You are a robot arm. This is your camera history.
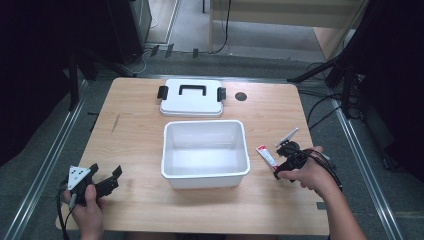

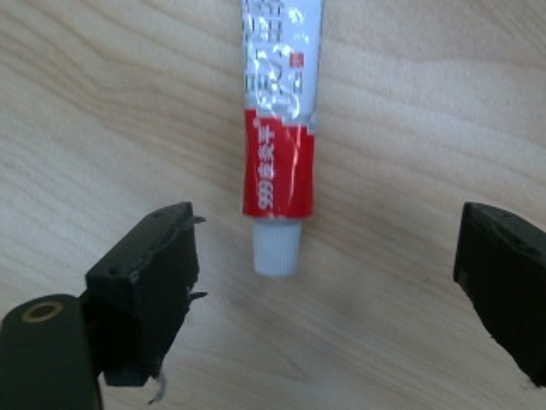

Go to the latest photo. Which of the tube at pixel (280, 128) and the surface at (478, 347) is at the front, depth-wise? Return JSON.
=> {"estimate": "tube at pixel (280, 128)"}
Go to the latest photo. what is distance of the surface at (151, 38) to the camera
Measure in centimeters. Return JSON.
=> {"estimate_cm": 11.1}
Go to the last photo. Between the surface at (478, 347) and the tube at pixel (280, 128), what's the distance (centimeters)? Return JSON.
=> {"estimate_cm": 10.9}
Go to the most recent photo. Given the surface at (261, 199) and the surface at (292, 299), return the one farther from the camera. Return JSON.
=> {"estimate": "surface at (292, 299)"}
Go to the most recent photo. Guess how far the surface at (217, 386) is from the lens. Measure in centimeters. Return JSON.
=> {"estimate_cm": 13.7}
